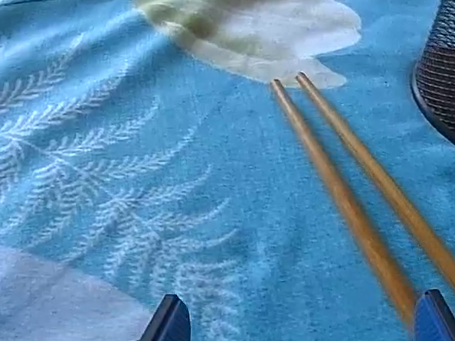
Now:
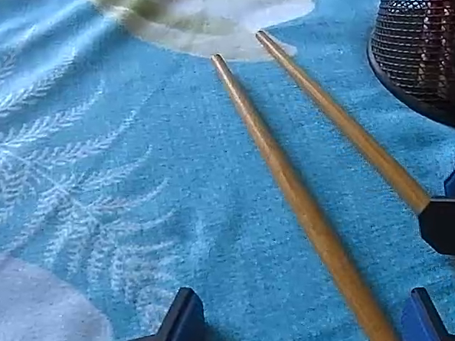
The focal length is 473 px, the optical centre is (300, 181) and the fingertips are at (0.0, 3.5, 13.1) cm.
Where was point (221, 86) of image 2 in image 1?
[278, 110]
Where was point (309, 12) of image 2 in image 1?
[355, 42]
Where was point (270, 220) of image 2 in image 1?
[329, 244]
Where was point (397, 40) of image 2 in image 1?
[441, 78]
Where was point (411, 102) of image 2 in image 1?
[453, 137]
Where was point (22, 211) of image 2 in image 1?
[79, 222]
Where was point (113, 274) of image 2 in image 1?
[177, 289]
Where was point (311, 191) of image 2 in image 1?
[368, 218]
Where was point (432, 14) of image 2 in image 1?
out of view
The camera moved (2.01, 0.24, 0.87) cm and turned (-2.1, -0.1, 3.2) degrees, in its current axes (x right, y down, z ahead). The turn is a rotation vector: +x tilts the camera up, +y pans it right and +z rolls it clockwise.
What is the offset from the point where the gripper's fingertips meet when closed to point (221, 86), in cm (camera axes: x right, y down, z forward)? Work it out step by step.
Match in image 1: (278, 110)
Lens distortion: small
Without the rotation = (278, 110) rotated by (2.1, 0.1, -3.2) degrees = (274, 94)
Disparity in x = 274 − 221 = 53 px
Pixels from centre = 274 − 300 = -26 px
Depth = (focal length × move right − pixels from centre × move ahead) ÷ disparity = (473 × 2.01 − (-26) × 0.87) ÷ 53 = (950.73 − (-22.62)) ÷ 53 = 973.35 ÷ 53 = 18.4 cm
Right of the camera = (x − centre x) × depth ÷ focal length = (221 − 300) × 18.4 ÷ 473 = -3.1 cm
Down from the camera = (y − centre y) × depth ÷ focal length = (86 − 181) × 18.4 ÷ 473 = -3.7 cm
Offset = (right, down, depth) − fingertips = (-3.1, -3.7, 18.4) − (0.0, 3.5, 13.1) = (-3.1, -7.2, 5.3) cm
Between the fingers? no
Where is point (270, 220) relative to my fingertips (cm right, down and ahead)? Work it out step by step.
Match in image 1: (329, 244)
Lens distortion: small
Without the rotation = (329, 244) rotated by (2.1, 0.1, -3.2) degrees = (333, 225)
Disparity in x = 333 − 270 = 63 px
Pixels from centre = 333 − 300 = 33 px
Depth = (focal length × move right − pixels from centre × move ahead) ÷ disparity = (473 × 2.01 − 33 × 0.87) ÷ 63 = (950.73 − 28.71) ÷ 63 = 922.02 ÷ 63 = 14.6 cm
Right of the camera = (x − centre x) × depth ÷ focal length = (270 − 300) × 14.6 ÷ 473 = -0.9 cm
Down from the camera = (y − centre y) × depth ÷ focal length = (220 − 181) × 14.6 ÷ 473 = 1.2 cm
Offset = (right, down, depth) − fingertips = (-0.9, 1.2, 14.6) − (0.0, 3.5, 13.1) = (-0.9, -2.3, 1.5) cm
Between the fingers? no
